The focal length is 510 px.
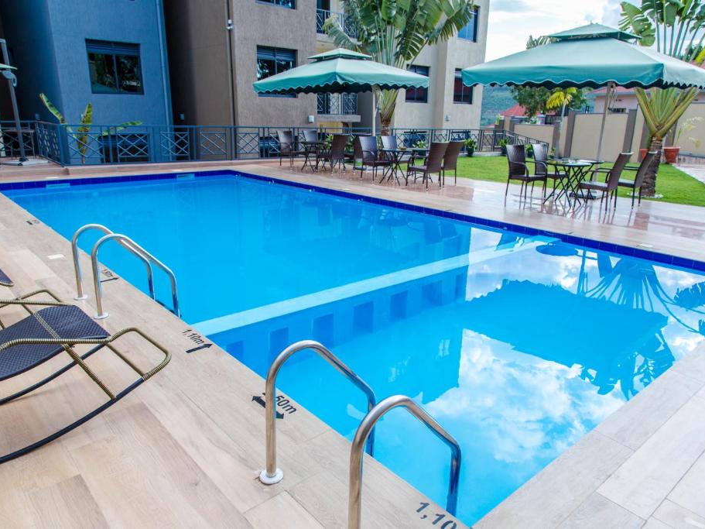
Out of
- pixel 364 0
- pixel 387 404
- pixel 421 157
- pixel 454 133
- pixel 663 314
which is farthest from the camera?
pixel 454 133

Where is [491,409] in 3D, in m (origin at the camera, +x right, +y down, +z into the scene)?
(0.97, 1.02, 3.57)

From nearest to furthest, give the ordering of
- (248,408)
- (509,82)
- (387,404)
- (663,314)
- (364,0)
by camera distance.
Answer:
(387,404)
(248,408)
(663,314)
(509,82)
(364,0)

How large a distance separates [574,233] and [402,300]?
3.08m

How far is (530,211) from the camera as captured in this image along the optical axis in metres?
8.44

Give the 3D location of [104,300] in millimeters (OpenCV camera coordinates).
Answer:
(-2057, 301, 4158)

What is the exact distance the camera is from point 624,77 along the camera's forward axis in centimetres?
728

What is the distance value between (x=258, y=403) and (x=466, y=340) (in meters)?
2.40

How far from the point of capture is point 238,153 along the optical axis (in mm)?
15341

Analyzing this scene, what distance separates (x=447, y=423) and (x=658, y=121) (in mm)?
9512

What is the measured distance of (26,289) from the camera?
14.1 feet

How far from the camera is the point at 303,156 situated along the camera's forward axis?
15.5 metres

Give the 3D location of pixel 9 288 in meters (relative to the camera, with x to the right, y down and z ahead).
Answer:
(-2.94, 0.21, 4.29)

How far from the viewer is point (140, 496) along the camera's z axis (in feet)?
6.77

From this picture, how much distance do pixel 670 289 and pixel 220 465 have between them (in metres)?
5.41

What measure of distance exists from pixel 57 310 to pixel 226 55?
14.1 m

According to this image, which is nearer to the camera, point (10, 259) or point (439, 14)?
point (10, 259)

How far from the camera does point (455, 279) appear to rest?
6034 mm

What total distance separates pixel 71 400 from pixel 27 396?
0.83 feet

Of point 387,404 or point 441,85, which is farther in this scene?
point 441,85

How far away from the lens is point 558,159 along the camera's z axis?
9235 mm

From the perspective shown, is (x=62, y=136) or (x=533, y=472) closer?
(x=533, y=472)

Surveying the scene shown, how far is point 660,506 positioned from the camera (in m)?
2.17
